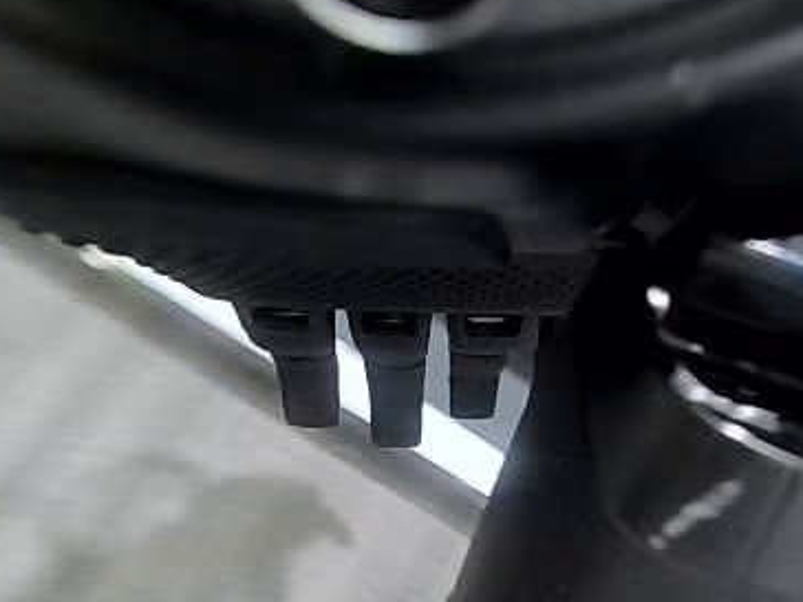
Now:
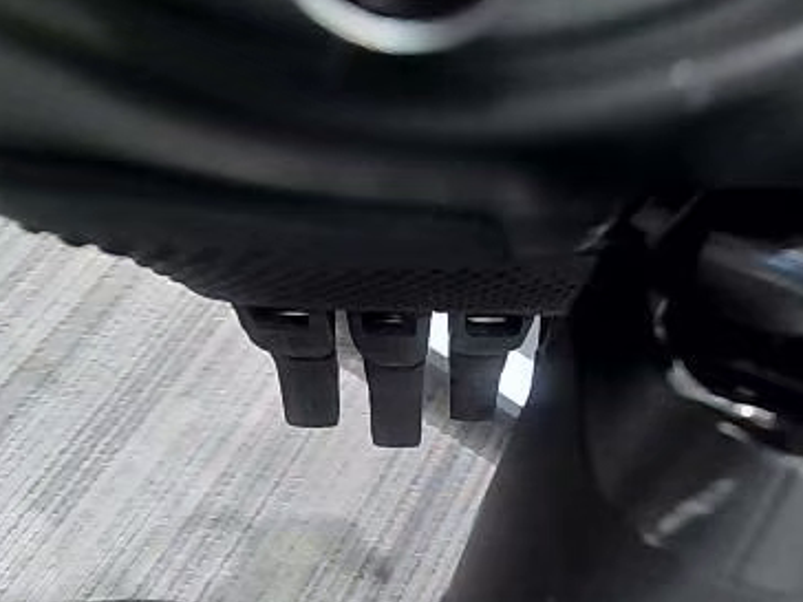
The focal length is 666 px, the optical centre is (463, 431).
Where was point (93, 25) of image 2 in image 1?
on the gripper
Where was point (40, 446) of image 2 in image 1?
[11, 560]
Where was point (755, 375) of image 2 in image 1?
on the gripper
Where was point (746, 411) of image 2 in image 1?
on the gripper
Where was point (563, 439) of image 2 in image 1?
on the gripper
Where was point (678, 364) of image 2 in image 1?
on the gripper
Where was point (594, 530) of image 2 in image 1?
on the gripper
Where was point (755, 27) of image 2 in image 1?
on the gripper
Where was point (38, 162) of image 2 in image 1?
on the gripper
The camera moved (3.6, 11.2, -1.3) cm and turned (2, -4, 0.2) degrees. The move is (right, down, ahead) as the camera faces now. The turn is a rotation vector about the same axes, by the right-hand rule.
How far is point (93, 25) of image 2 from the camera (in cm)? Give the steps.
Same point in image 1: it moves with the camera, so can't triangulate
Estimated depth: about 4.7 cm
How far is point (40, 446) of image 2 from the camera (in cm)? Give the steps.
Same point in image 1: (11, 560)
Lens distortion: small
Corrected for the turn = (11, 560) rotated by (-2, 4, -0.2) degrees = (73, 580)
Shift in y = 580 - 446 = 134 px
Pixels from centre = 580 - 431 = 149 px
Depth = (focal length * move down - pixels from centre * move ahead) / shift = (666 * 11.2 - 149 * (-1.3)) / 134 = (7459.2 - (-193.7)) / 134 = 7652.9 / 134 = 57.1 cm
